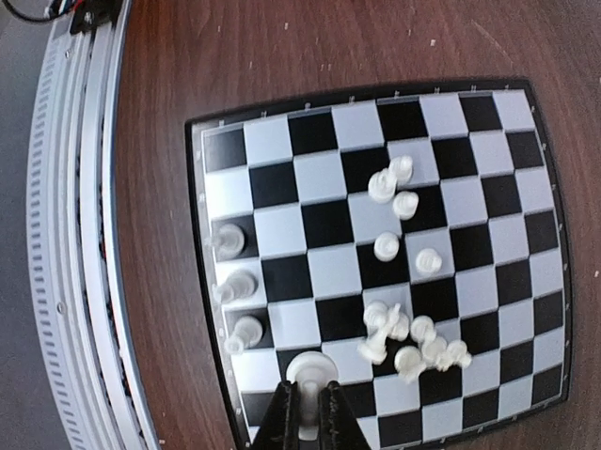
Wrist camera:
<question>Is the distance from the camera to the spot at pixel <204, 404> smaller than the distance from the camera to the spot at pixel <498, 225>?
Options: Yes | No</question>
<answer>No</answer>
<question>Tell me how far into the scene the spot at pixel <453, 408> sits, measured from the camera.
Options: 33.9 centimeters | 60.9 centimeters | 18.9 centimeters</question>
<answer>18.9 centimeters</answer>
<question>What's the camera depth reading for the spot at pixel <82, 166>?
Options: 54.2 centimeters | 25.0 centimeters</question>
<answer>25.0 centimeters</answer>
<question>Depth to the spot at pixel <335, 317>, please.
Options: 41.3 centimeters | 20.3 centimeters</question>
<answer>20.3 centimeters</answer>
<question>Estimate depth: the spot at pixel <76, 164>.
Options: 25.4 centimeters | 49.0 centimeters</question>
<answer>25.4 centimeters</answer>
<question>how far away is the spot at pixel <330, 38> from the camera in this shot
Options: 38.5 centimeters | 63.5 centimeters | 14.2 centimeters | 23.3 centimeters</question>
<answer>23.3 centimeters</answer>
